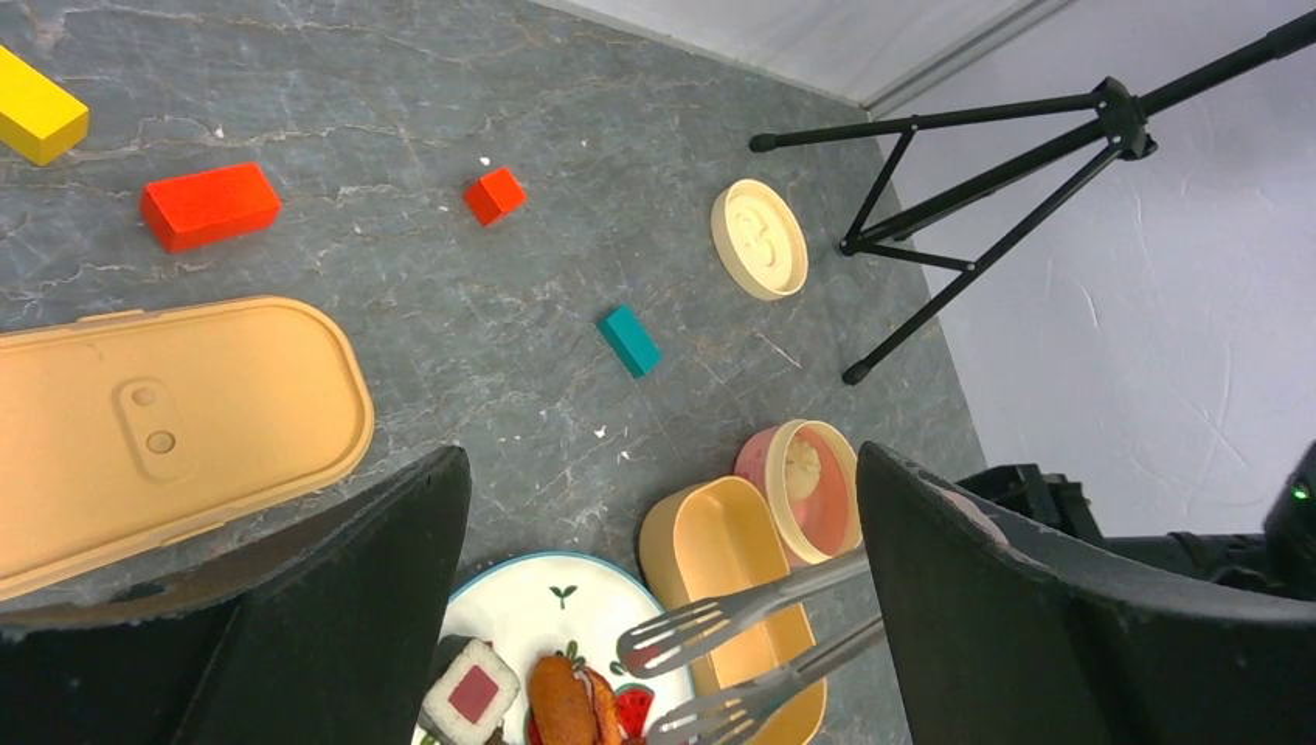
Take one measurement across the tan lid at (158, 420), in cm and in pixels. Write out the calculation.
Real size ≈ 10.2 cm
Opposite edges: (122, 314), (197, 533)
Size in pixels = √((197 − 122)² + (533 − 314)²) = 231 px
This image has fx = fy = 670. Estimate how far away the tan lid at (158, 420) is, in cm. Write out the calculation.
Depth = focal length × real size / size in pixels = 670 × 10.2 / 231 = 29.6 cm
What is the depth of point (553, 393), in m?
0.448
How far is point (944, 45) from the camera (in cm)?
85.9
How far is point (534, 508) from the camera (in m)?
0.415
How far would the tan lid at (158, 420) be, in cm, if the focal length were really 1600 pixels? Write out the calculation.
Depth = focal length × real size / size in pixels = 1600 × 10.2 / 231 = 70.6 cm
